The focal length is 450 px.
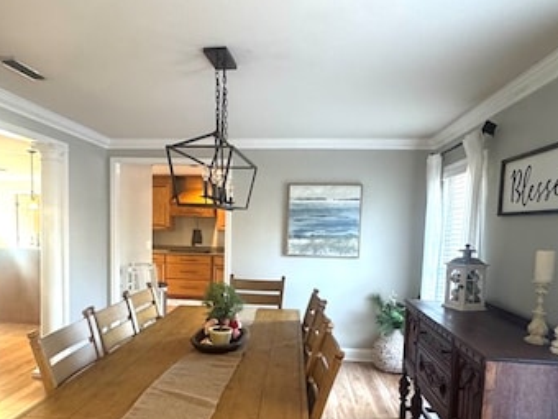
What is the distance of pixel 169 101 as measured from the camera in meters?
3.34

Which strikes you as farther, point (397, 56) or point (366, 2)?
point (397, 56)

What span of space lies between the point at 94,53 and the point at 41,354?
1641 millimetres

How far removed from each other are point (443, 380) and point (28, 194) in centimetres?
906

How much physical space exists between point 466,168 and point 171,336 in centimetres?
258

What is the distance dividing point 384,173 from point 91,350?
3524 millimetres

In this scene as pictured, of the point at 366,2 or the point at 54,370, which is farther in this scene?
the point at 366,2

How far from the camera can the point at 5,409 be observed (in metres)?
3.00

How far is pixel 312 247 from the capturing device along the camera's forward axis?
469cm

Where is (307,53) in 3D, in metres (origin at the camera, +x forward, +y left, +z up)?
(2.48, -0.13, 0.78)

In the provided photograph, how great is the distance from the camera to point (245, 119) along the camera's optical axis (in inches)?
153

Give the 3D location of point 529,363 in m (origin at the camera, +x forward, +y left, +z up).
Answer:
(1.86, -1.02, -0.65)

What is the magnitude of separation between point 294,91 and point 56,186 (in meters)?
2.34

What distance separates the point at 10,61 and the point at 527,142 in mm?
3004

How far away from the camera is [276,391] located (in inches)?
65.7

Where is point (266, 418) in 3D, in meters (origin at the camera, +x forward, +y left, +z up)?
(1.43, 0.04, -0.71)

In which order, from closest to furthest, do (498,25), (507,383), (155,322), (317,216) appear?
(507,383) < (498,25) < (155,322) < (317,216)

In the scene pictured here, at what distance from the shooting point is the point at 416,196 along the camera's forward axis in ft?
15.5

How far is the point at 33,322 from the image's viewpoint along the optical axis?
571 centimetres

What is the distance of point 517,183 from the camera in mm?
2827

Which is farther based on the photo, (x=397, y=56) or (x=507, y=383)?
(x=397, y=56)

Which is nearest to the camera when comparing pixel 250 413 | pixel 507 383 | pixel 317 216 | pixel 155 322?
pixel 250 413

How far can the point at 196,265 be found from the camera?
7.97 m
